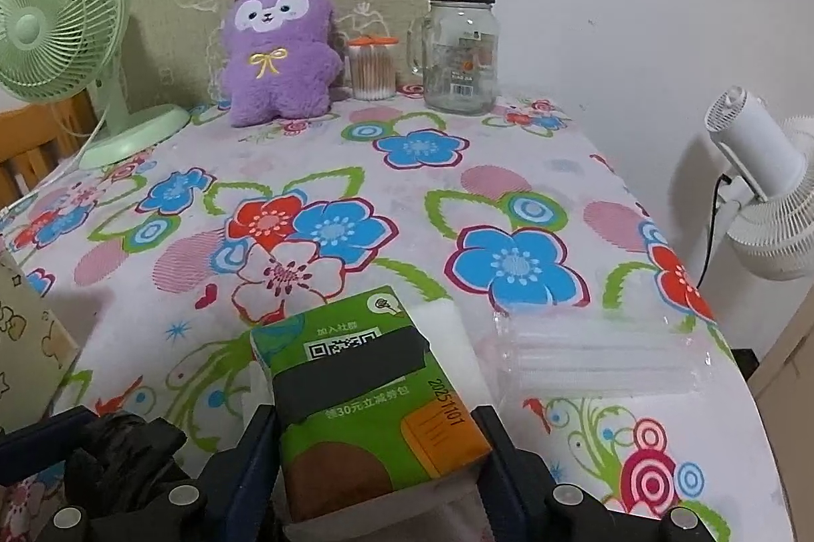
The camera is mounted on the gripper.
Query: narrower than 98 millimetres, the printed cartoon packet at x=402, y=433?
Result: Yes.
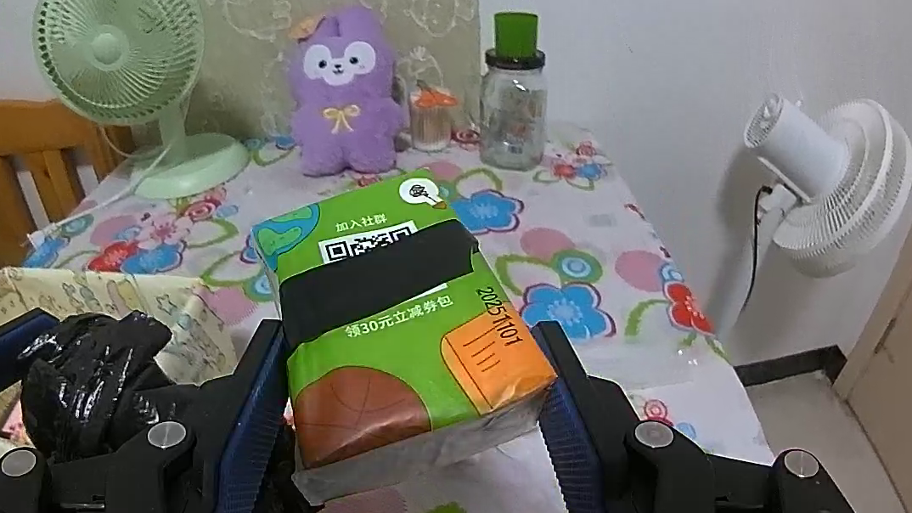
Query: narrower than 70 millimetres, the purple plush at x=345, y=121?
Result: No.
